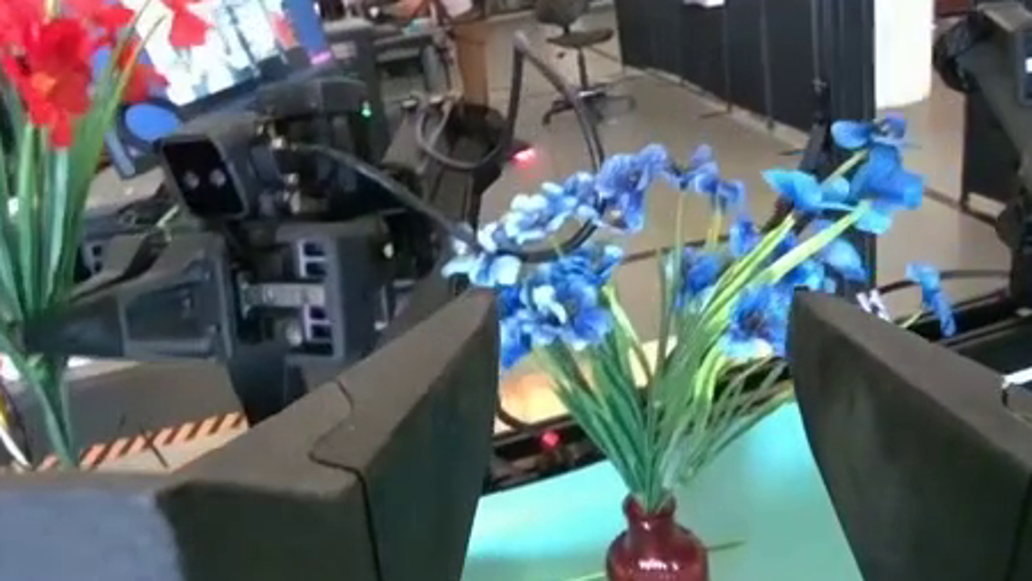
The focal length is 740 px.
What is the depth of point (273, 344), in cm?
33.7
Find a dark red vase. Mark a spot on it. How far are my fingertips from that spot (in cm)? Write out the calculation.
Where the fingertips would meet: at (649, 319), depth: about 11.0 cm
Dark red vase: at (657, 552), depth: about 40.4 cm
Forward = object depth - fingertip depth = 40.4 - 11.0 = 29.4 cm
Right of the fingertips: about 3.2 cm
Down from the fingertips: about 18.0 cm
Straight-line distance = sqrt(forward^2 + right^2 + down^2) = sqrt(29.4^2 + 3.2^2 + 18.0^2) = 34.6 cm
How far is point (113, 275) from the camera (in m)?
0.307
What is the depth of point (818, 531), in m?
0.524
